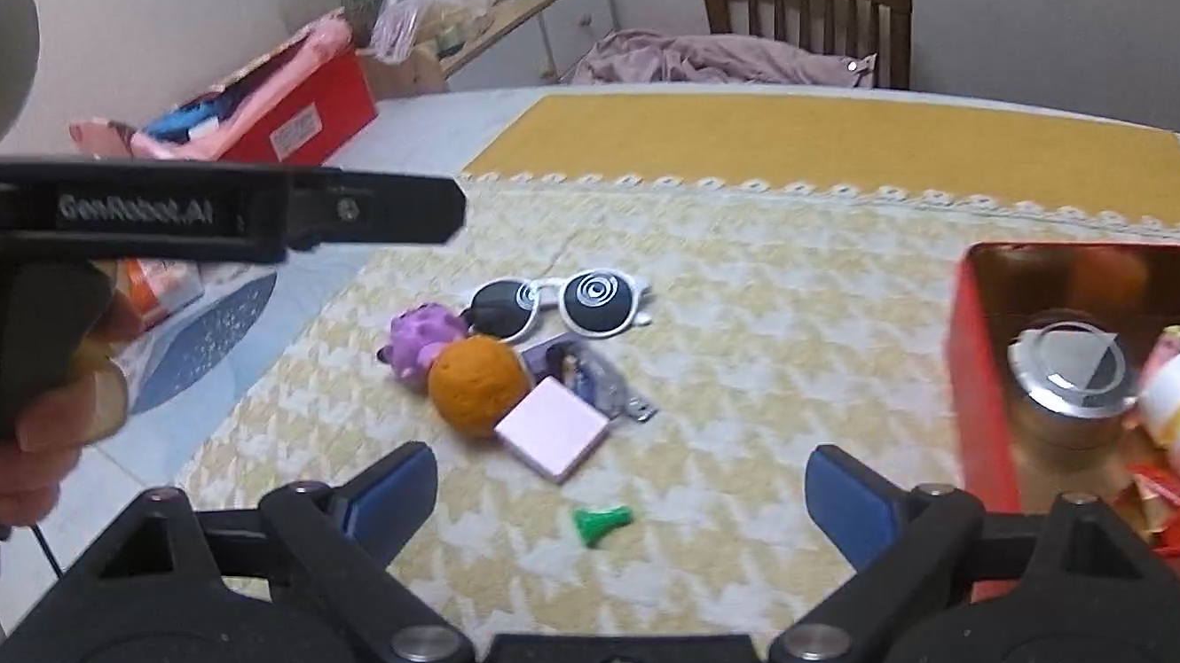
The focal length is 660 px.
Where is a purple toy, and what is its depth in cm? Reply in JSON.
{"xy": [421, 342], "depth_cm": 37.0}
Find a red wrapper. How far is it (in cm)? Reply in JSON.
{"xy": [1158, 493], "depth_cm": 21.3}
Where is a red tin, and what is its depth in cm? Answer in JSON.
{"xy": [985, 386], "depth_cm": 24.4}
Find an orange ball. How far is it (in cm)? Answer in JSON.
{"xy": [479, 386], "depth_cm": 32.8}
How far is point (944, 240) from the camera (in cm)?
40.9
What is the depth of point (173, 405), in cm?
43.9
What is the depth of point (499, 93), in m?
0.780
